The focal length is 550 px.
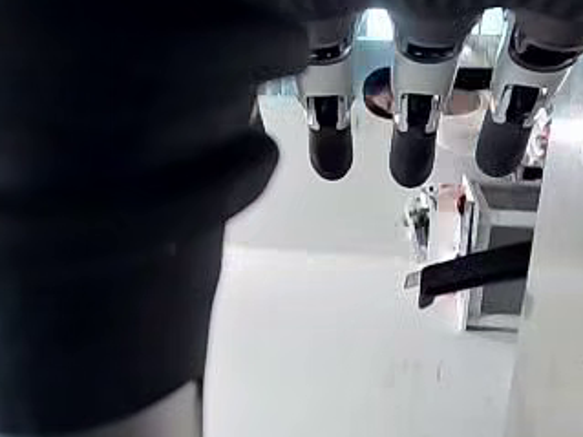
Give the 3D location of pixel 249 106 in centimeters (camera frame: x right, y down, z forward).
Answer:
(-0.5, -1.2, 6.2)

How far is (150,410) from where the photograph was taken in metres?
0.06

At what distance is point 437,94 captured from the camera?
0.567 ft

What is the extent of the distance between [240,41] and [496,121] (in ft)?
0.45

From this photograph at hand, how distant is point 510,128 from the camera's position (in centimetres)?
17.1

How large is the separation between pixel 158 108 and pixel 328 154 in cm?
15.2

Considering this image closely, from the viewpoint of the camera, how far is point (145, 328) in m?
0.06

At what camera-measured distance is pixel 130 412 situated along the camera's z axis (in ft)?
0.21

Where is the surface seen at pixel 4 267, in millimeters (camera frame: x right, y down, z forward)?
(-27, 5, 53)

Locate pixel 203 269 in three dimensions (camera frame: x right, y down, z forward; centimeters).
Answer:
(-1.0, 0.6, 6.4)

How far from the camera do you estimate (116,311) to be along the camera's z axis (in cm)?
5.9

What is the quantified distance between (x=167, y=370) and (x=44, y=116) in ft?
0.10

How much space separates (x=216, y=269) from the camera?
6.6 centimetres

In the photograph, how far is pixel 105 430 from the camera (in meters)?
0.06

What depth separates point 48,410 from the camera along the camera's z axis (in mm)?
60

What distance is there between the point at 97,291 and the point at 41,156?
1.4 centimetres
